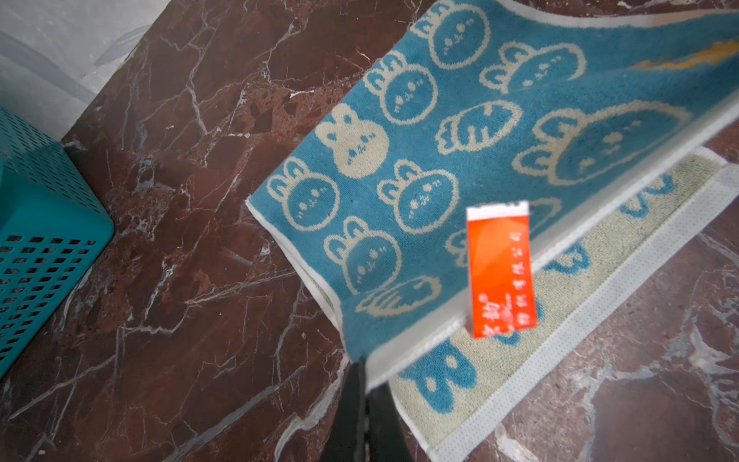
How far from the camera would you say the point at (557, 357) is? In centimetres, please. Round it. 17 cm
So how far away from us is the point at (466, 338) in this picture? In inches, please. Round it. 7 in
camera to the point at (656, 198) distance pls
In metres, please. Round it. 0.17 m
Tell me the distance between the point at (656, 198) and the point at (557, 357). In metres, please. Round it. 0.12 m
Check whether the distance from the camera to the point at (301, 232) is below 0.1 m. no
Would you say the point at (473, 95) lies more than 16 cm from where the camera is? yes
